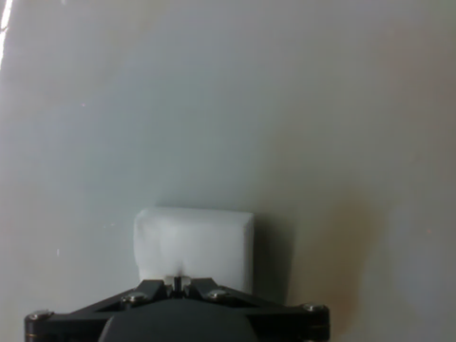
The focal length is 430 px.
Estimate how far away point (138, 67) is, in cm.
28.0
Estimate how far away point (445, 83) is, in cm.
24.8
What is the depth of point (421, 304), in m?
0.25
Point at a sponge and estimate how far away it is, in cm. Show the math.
Location: (193, 241)
Edges: (134, 245), (251, 253)
Span in pixels = √((251 - 134)² + (253 - 245)²) = 117 px
Actual span ≈ 6.8 cm
Distance from the camera = focal length × actual span / span in pixels = 430 × 6.8 / 117 = 25.0 cm
